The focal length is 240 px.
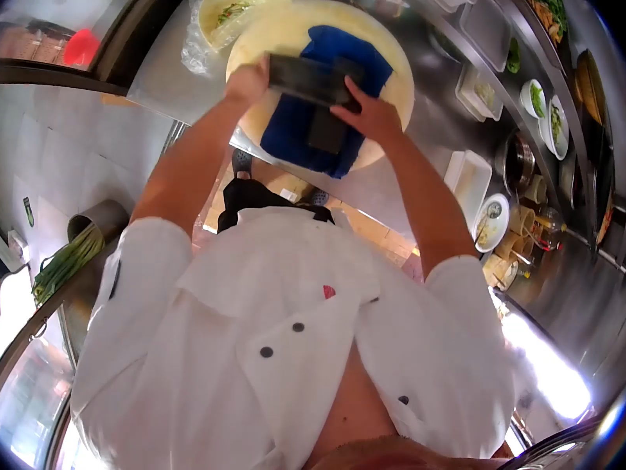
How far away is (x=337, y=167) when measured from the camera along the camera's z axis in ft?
1.803

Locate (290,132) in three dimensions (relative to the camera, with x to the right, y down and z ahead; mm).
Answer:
(-51, -238, 523)

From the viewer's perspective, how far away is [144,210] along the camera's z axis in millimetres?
246

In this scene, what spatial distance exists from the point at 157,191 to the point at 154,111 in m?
0.423

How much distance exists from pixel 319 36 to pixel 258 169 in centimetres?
96.8

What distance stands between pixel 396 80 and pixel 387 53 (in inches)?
3.19

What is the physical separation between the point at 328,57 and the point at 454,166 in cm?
49.1

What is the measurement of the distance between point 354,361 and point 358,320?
51 millimetres

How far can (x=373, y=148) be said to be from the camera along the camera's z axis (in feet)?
1.813

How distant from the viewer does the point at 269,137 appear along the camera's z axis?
0.536 metres

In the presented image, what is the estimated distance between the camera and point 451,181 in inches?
25.48

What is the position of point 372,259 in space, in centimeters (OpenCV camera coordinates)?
(9.2, 3.9, 36.5)

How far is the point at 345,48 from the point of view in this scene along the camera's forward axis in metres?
0.434

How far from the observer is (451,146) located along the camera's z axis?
2.496 ft

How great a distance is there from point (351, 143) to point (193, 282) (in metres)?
0.464

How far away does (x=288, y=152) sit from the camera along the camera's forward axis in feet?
1.794

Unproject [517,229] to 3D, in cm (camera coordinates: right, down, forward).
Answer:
(93.3, -0.9, 79.6)

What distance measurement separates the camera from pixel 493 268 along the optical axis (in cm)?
85.1
